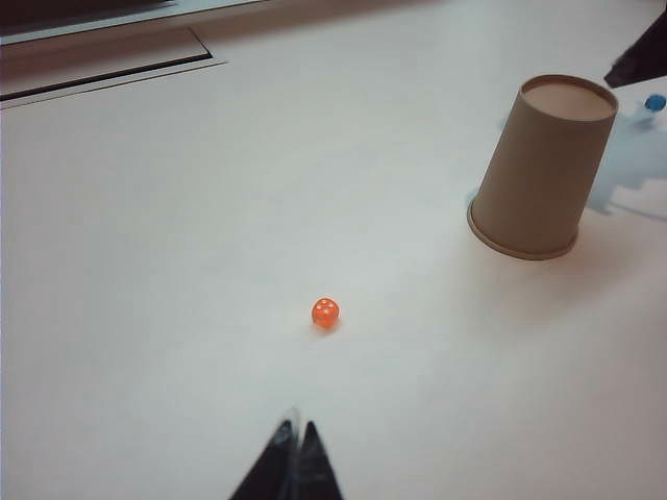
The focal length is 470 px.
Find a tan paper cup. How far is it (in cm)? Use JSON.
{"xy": [524, 213], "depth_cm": 28.3}
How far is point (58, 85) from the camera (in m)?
0.454
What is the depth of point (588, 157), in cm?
25.8
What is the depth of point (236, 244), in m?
0.308
